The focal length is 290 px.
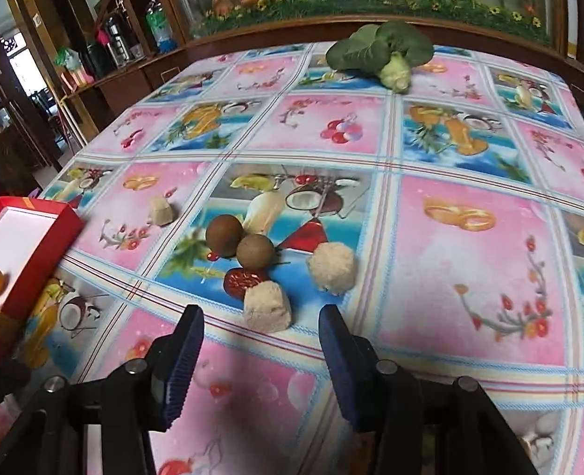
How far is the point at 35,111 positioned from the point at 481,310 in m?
4.102

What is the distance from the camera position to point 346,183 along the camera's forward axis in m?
0.206

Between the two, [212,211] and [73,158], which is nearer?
[212,211]

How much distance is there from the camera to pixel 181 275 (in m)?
0.177

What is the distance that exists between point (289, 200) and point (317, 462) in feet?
0.541

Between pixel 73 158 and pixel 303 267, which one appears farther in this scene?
pixel 73 158

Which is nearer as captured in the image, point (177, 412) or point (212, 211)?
point (177, 412)

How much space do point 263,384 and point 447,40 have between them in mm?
1244

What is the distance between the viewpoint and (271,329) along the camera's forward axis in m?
0.140

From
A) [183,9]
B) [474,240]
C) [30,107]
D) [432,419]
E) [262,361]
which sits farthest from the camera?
[30,107]

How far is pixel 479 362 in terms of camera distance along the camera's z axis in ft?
0.364

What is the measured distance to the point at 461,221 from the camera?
0.167 meters

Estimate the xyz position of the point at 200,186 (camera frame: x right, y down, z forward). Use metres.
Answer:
(-0.078, -0.044, 0.236)

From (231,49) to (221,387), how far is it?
1392 mm

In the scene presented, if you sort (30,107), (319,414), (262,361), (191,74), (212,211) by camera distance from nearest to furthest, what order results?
(319,414) < (262,361) < (212,211) < (191,74) < (30,107)

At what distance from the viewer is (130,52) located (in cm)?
128.8

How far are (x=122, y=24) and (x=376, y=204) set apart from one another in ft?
6.377

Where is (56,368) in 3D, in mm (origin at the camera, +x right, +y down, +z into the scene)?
(-164, 94, 136)

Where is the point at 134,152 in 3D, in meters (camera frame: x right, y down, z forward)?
(-0.202, -0.113, 0.321)

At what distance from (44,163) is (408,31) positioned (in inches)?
162.63

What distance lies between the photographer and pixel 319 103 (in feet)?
0.999

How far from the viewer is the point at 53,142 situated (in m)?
2.536

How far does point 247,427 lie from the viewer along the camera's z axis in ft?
0.365
